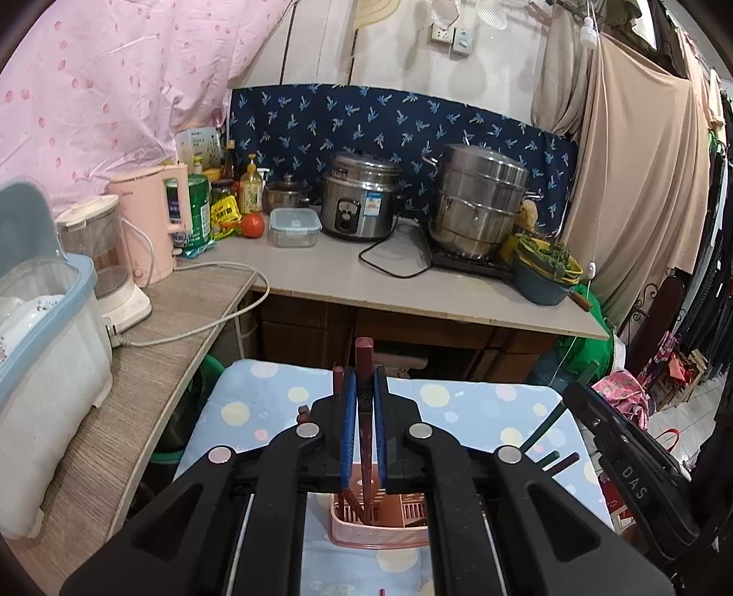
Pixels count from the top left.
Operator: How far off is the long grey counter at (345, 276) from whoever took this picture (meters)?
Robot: 0.708 meters
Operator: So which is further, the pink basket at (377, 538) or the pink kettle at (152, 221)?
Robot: The pink kettle
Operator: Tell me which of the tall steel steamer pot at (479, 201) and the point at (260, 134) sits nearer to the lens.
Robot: The tall steel steamer pot at (479, 201)
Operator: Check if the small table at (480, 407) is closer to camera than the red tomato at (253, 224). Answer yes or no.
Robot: Yes
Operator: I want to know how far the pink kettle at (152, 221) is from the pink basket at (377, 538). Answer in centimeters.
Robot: 64.8 centimeters
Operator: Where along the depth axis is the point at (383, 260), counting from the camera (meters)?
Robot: 0.816 meters
